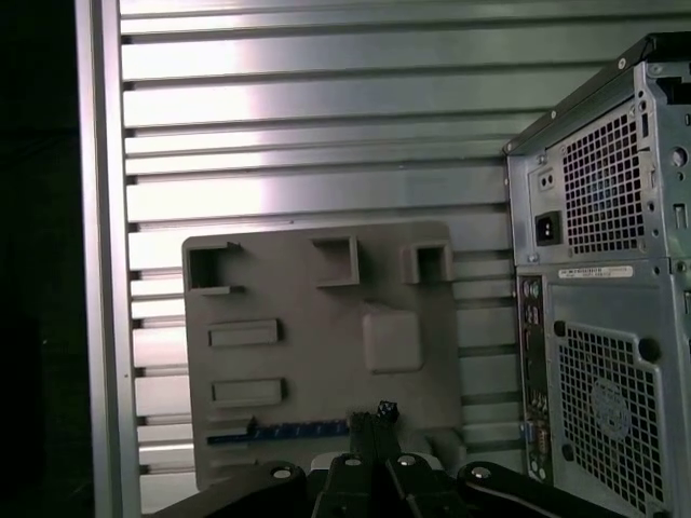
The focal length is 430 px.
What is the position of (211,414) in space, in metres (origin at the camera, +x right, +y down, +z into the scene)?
(-0.107, 0.121, 0.339)

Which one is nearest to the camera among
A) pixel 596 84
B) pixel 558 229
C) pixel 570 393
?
pixel 596 84

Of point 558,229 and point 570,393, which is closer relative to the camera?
point 570,393

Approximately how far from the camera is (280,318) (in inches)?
13.56

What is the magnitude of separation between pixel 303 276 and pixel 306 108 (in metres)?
0.142

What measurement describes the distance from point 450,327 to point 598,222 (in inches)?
5.46

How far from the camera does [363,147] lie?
35.9 cm

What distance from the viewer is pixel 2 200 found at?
1140 millimetres

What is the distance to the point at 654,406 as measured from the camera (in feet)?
0.664

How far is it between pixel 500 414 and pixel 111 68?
0.435 meters

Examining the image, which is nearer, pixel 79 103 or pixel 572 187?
pixel 572 187

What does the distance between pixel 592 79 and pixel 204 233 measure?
0.955 ft

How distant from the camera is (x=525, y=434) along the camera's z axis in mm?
339

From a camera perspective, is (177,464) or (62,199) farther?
(62,199)

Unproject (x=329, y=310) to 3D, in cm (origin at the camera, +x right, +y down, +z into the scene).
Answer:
(-1.3, 3.7, 34.6)

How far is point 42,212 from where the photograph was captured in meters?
1.139

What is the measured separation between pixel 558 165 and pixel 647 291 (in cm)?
13.0

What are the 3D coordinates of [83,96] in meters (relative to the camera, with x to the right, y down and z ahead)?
(-0.219, -0.140, 0.353)

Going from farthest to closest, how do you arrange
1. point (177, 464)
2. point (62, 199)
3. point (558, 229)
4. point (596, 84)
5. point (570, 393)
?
point (62, 199) → point (177, 464) → point (558, 229) → point (570, 393) → point (596, 84)

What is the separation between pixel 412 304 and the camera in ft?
1.145

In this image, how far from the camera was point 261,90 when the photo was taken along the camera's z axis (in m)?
0.358

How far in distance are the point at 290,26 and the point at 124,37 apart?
141 millimetres

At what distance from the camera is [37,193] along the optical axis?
1.137 metres
